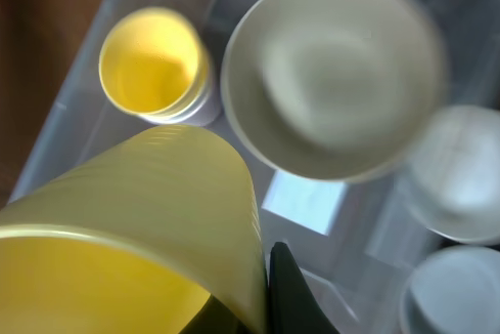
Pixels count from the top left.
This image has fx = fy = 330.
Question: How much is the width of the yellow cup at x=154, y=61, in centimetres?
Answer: 8.3 centimetres

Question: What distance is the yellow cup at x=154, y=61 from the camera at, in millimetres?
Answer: 288 millimetres

